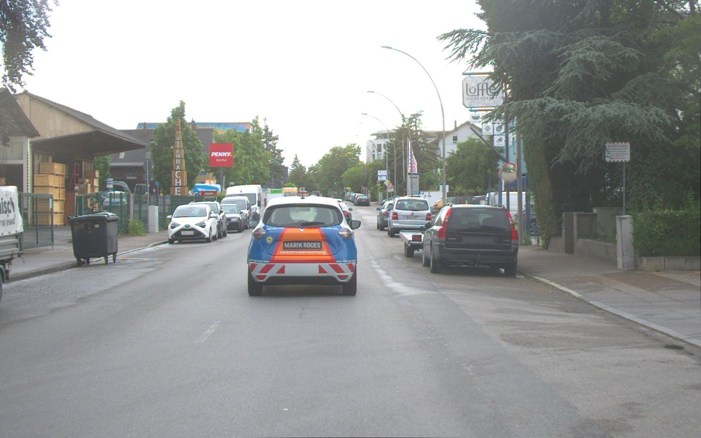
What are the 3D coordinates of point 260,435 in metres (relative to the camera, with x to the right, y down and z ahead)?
(-0.58, 1.44, 8.23)

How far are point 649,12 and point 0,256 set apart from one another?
1769 cm

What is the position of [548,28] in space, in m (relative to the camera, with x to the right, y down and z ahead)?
(5.12, -4.71, 31.95)

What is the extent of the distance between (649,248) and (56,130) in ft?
165

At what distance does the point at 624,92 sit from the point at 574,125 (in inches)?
81.4

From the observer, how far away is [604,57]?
82.9ft

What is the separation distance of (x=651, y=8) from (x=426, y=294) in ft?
41.0

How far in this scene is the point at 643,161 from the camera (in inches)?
1062

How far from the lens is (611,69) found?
25.9 m

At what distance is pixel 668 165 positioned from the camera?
88.1 feet

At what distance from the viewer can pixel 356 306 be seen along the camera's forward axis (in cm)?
1834

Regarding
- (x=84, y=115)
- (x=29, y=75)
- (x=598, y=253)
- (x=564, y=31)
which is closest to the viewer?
(x=29, y=75)

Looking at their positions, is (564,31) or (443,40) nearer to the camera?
(443,40)

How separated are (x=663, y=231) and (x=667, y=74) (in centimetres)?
606

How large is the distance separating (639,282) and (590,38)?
7.80m

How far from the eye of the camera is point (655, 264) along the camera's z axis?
79.5 feet

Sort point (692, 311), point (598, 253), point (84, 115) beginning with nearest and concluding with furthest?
point (692, 311)
point (598, 253)
point (84, 115)

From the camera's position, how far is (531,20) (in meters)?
32.5

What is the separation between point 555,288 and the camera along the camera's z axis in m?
22.8

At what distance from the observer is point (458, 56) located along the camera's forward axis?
2885 cm

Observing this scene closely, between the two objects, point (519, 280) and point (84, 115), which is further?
point (84, 115)

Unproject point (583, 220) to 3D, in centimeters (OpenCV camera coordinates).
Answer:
(619, 15, 3294)
